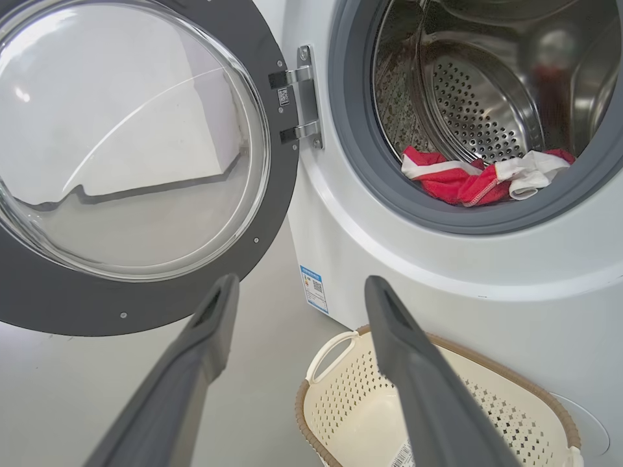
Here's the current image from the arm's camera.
Give the range difference of the spot at pixel (490, 335) relative to the spot at pixel (61, 275). 8.4 cm
How long would a straight line from the spot at pixel (490, 335) to the spot at pixel (575, 102) be? 43.0 cm
is the spot at pixel (239, 122) behind the spot at pixel (500, 74) depth-wise
Yes or no? no
